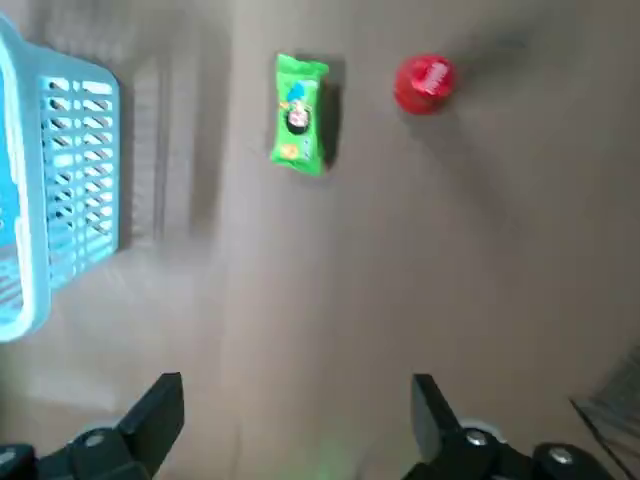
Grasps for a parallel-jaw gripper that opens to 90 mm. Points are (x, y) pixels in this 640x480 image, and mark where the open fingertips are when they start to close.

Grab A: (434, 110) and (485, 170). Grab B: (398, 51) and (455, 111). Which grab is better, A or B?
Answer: B

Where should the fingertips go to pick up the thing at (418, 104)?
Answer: [[400, 55], [445, 114]]

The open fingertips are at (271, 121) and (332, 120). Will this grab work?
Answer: Yes

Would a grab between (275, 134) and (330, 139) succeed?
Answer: Yes

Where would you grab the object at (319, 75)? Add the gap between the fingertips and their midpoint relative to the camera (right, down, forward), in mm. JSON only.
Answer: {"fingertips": [[275, 113], [330, 119]], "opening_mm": 66, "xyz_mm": [-22, -148, 455]}

